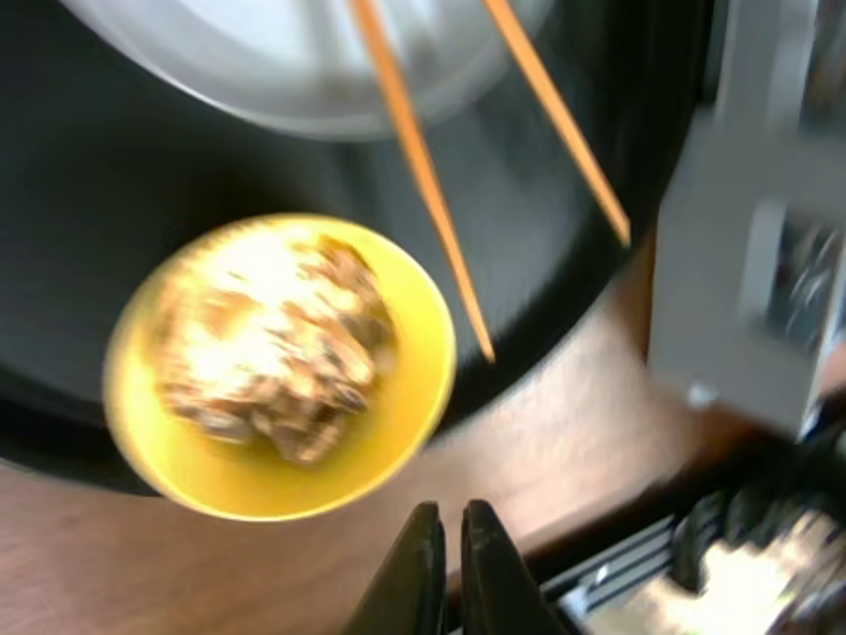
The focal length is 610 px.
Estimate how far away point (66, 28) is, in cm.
18.8
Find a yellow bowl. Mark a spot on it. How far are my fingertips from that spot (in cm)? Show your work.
Where the fingertips would meet: at (453, 533), depth ≈ 9.5 cm
Yellow bowl: at (226, 479), depth ≈ 23.1 cm
Ahead = object depth − fingertip depth = 23.1 − 9.5 = 13.6 cm
Right of the fingertips ≈ -8.8 cm
Down from the fingertips ≈ 2.7 cm
Total distance = √(ahead² + right² + down²) = √(13.6² + (-8.8)² + 2.7²) = 16.4 cm
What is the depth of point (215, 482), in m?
0.228
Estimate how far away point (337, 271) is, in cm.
23.8
